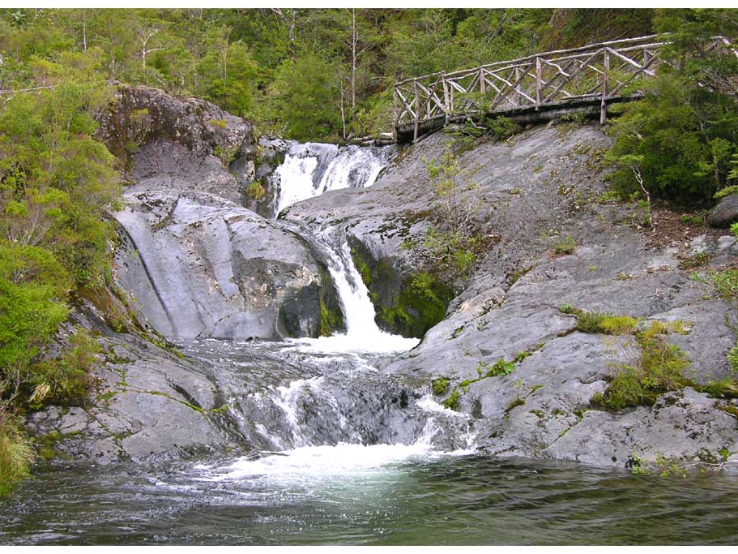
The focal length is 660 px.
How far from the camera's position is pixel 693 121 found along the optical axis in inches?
516

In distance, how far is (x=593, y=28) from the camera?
23.6 metres

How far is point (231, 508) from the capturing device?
603cm

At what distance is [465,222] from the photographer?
1494 centimetres

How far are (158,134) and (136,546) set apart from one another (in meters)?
17.4

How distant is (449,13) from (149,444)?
30.4m

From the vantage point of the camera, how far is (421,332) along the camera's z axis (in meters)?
13.8

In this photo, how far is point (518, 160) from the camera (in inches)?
670

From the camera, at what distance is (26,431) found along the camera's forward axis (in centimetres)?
760

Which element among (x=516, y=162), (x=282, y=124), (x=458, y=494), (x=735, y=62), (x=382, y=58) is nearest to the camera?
(x=458, y=494)

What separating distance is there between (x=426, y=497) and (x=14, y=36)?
19381 millimetres

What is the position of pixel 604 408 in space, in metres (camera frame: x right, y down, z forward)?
(3.07, 1.71, 8.68)

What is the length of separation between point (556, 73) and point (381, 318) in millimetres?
8963

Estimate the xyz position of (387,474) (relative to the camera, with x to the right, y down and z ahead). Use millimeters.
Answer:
(209, 2214, 7458)

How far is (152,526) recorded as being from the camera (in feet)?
18.1

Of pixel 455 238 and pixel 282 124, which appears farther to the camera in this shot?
pixel 282 124

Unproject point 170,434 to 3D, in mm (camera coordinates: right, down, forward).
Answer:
(-2432, 1925, 8078)

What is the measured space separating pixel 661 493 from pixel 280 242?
9864 mm

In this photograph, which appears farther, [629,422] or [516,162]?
[516,162]

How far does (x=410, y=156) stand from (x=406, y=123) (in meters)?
2.01

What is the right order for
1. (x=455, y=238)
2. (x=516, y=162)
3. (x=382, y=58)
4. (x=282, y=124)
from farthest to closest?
(x=382, y=58)
(x=282, y=124)
(x=516, y=162)
(x=455, y=238)

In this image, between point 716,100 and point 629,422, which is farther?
point 716,100

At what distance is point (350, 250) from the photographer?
606 inches
